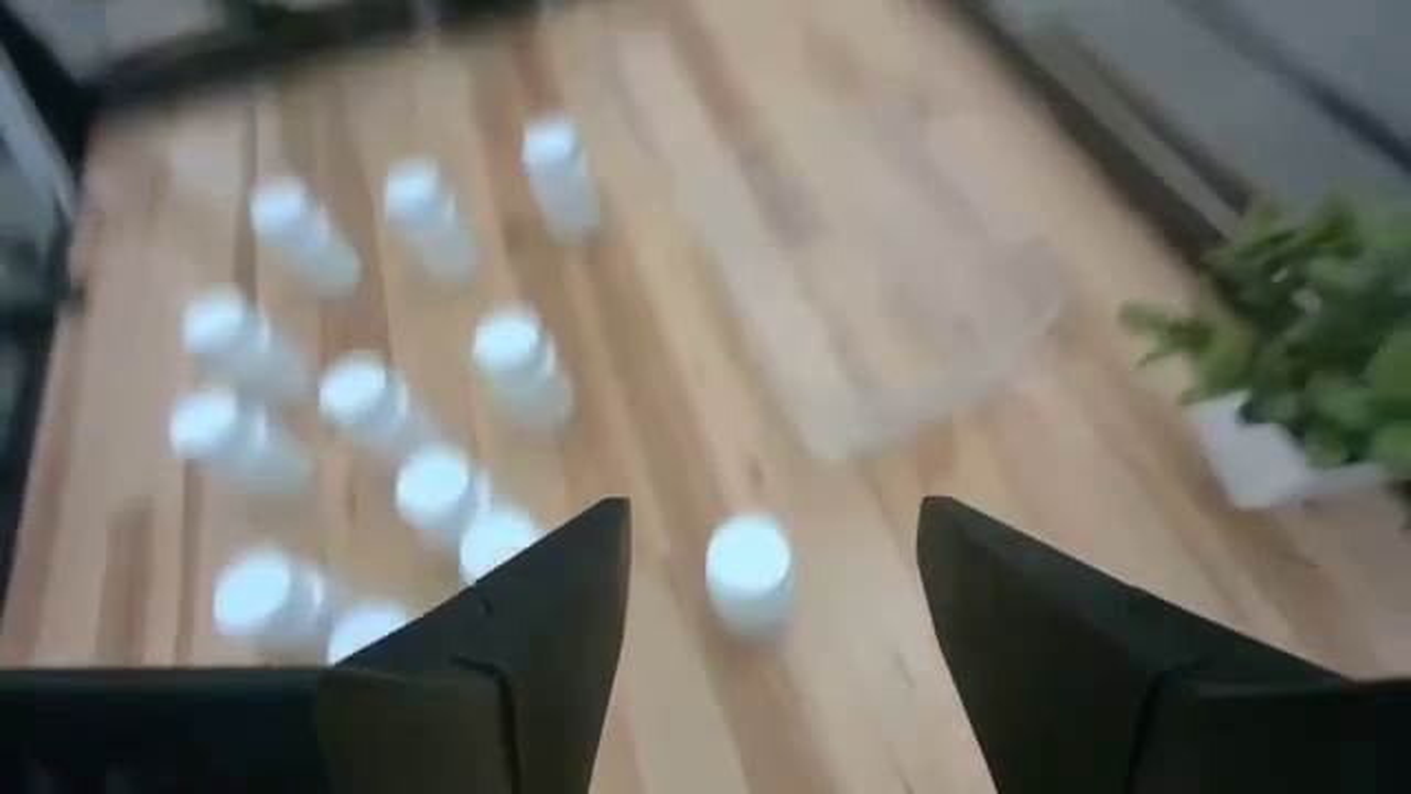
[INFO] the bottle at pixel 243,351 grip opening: 4.2 cm
